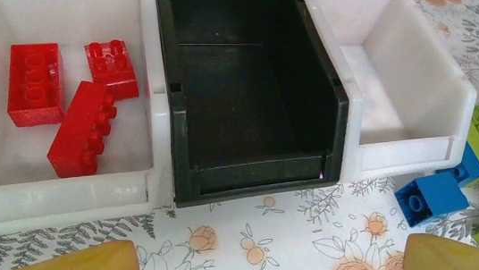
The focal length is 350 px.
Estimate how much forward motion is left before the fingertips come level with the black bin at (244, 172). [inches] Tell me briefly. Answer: Approx. 5.1 inches.
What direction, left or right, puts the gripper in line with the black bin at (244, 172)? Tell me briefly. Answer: Left, as far as I can tell.
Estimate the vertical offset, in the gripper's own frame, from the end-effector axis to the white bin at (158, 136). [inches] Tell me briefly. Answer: Shift 0.9 inches down.
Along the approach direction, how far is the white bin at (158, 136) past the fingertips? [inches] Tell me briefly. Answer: Looks like 4.5 inches.
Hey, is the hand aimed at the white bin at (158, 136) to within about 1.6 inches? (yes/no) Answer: no
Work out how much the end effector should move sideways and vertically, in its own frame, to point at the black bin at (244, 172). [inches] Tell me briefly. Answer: Shift 0.6 inches left and 2.3 inches down.
